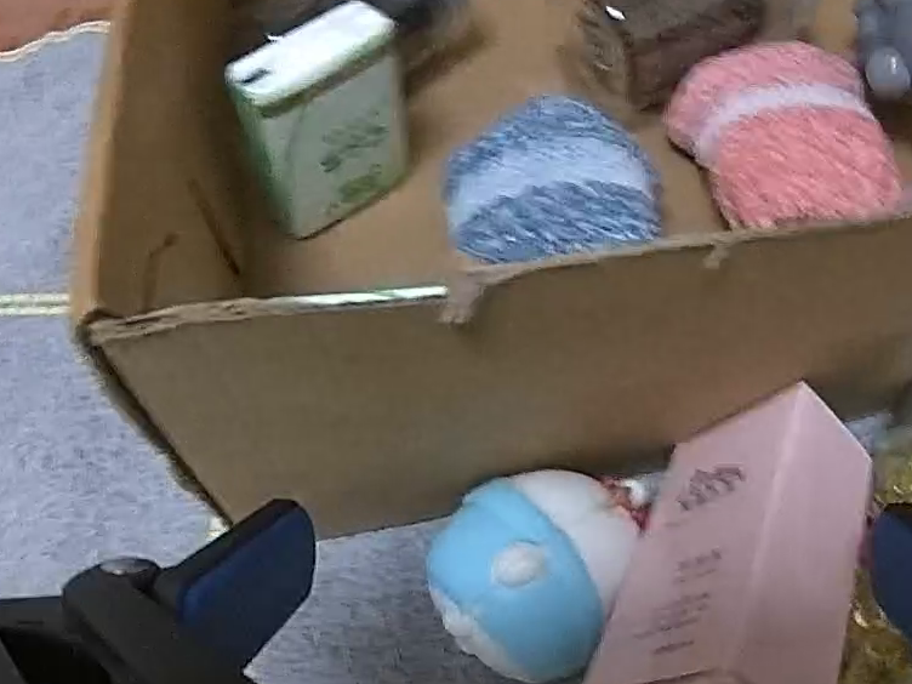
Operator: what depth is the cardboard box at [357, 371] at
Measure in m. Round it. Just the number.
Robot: 0.15
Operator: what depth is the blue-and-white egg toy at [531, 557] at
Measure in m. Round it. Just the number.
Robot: 0.18
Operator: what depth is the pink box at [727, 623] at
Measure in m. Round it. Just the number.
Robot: 0.15
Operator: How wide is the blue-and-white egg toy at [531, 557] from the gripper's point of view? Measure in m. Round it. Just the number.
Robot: 0.04
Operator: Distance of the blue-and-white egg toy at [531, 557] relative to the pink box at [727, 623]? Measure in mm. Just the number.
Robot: 47
